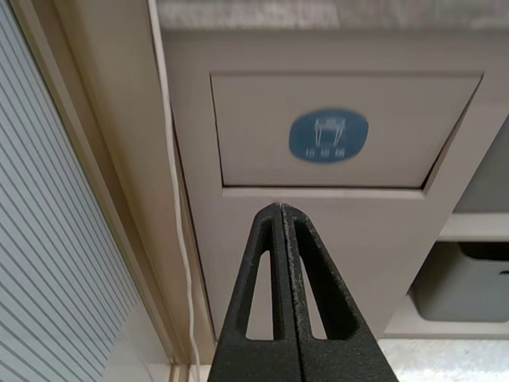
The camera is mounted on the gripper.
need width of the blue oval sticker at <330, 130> approximately 10.0 cm
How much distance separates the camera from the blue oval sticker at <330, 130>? approximately 52.5 cm
